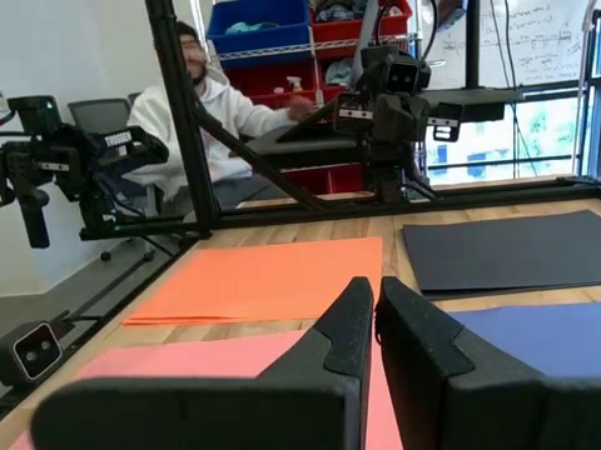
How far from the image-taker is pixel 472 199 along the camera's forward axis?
28.29 inches

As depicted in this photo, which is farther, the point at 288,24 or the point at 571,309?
the point at 288,24

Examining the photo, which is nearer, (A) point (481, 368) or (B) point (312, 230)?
(A) point (481, 368)

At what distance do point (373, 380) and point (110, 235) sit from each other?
2.287ft

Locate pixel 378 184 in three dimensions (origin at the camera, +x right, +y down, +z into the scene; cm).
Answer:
(14.8, -7.6, 75.2)

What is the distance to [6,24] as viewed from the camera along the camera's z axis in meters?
2.572

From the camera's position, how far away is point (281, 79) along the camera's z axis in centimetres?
236.3

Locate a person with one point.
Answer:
[209, 106]

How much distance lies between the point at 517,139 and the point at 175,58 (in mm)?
3231

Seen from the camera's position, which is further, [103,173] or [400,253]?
[103,173]

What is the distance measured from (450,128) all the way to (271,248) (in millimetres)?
331

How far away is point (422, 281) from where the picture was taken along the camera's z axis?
48.4 centimetres

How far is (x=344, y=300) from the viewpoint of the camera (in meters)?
0.086

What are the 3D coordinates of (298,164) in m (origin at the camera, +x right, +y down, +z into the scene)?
(-0.002, -0.163, 1.099)

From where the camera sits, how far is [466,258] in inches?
20.63

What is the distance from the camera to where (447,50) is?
9.265 ft

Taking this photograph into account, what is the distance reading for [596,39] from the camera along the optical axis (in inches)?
117.20

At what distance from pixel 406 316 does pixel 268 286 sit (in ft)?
1.538
